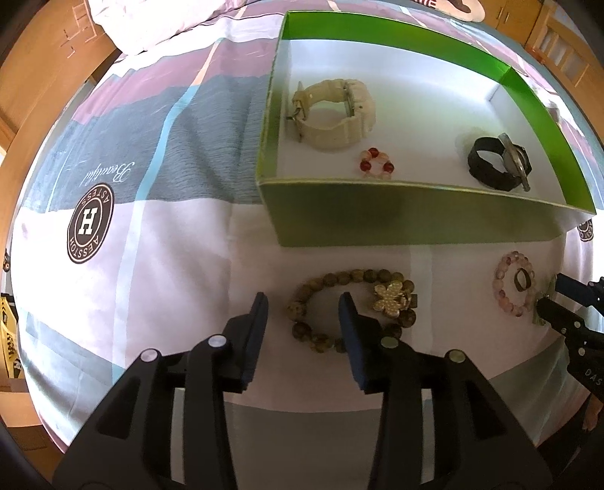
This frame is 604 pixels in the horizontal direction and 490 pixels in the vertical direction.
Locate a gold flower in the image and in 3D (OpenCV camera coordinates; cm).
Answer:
[390,299], at (5.0, 3.3, 12.0)

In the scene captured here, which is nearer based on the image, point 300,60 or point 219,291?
point 219,291

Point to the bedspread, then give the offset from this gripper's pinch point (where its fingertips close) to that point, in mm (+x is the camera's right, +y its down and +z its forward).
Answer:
(150, 234), offset (-111, -39, 15)

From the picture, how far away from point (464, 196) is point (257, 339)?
0.340 feet

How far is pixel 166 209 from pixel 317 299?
0.12m

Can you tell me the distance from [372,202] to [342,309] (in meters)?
0.06

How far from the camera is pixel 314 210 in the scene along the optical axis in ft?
0.30

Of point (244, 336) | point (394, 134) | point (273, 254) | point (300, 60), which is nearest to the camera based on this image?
point (244, 336)

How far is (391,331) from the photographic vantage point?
0.392 ft

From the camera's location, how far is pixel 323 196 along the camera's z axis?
0.08m

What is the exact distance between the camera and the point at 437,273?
133mm

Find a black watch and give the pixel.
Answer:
(498,163)

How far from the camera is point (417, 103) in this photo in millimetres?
183

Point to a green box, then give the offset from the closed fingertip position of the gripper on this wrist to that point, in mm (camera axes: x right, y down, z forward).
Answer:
(377, 222), offset (35, -43, -27)

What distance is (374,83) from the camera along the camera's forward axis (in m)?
0.19

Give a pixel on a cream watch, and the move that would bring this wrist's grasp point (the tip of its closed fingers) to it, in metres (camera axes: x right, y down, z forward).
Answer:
[334,109], offset (0.029, -0.148, 0.047)

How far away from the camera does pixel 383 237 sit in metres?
0.12

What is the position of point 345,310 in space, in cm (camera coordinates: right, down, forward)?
(2.1, 3.4, 10.5)

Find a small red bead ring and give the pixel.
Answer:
[376, 162]

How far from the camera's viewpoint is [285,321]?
0.13 metres

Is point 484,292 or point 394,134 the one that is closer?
point 484,292

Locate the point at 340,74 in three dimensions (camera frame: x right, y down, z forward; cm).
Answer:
(4.0, -17.3, 19.6)

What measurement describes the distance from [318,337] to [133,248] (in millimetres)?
146
